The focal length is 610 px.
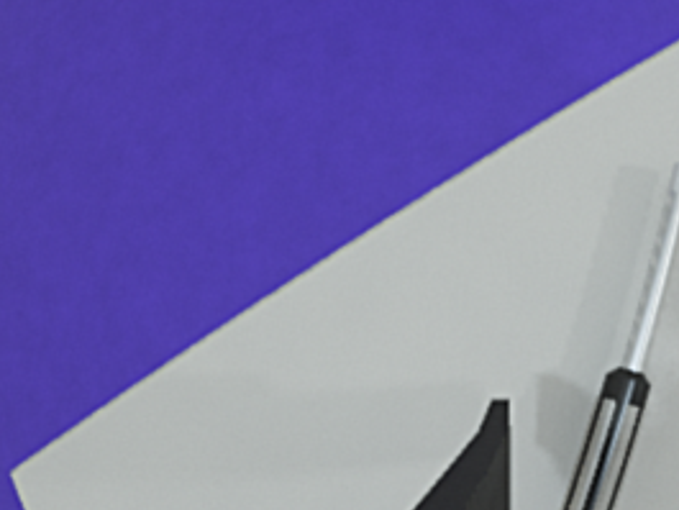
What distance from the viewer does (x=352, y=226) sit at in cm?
107.3

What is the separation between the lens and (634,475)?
0.156m

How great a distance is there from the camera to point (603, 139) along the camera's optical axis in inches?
6.99

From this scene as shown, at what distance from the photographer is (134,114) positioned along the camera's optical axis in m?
1.299

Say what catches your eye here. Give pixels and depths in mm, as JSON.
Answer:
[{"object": "screwdriver", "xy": [623, 390], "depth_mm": 149}]

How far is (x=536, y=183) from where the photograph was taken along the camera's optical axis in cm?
18.2

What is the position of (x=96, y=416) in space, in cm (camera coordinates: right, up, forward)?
(-9.7, -6.2, 22.0)

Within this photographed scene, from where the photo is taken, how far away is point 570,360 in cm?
16.9

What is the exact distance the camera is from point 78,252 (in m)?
1.276

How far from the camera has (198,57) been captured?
1.272 metres
